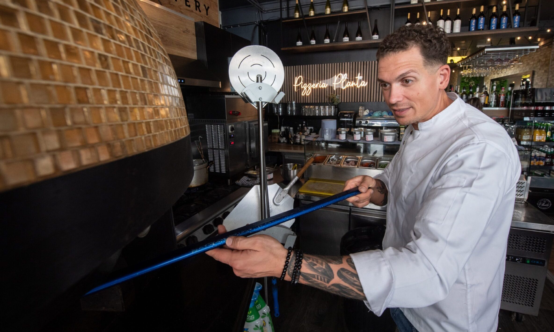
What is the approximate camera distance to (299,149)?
5.45 m

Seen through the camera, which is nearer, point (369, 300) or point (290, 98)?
point (369, 300)

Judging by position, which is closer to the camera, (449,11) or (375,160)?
(375,160)

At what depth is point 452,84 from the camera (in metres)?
7.64

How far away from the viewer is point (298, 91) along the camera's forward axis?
648 cm

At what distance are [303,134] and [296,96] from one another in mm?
1047

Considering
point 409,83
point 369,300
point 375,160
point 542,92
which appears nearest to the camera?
point 369,300

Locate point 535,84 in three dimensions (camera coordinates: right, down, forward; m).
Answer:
(6.54, -2.07, 7.11)

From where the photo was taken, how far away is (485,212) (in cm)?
92

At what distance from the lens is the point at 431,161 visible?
1285mm

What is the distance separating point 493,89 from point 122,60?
33.2ft

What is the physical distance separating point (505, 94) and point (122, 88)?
6751 mm

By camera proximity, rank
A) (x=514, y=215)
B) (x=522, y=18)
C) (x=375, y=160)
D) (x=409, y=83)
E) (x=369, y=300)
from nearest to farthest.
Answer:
(x=369, y=300), (x=409, y=83), (x=514, y=215), (x=375, y=160), (x=522, y=18)

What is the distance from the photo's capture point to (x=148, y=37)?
12.2 inches

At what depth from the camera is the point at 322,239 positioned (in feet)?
9.98

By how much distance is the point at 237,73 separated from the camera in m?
1.27

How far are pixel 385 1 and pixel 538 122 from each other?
3.39 metres

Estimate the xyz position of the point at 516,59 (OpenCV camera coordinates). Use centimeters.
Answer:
(363, -161, 425)

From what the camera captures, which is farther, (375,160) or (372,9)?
(372,9)

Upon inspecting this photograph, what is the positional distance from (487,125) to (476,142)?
0.18 meters

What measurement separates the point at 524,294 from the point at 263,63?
2907 mm

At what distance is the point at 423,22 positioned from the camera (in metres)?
4.67

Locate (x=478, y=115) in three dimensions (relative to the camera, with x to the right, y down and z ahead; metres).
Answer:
(0.91, -0.23, 1.26)
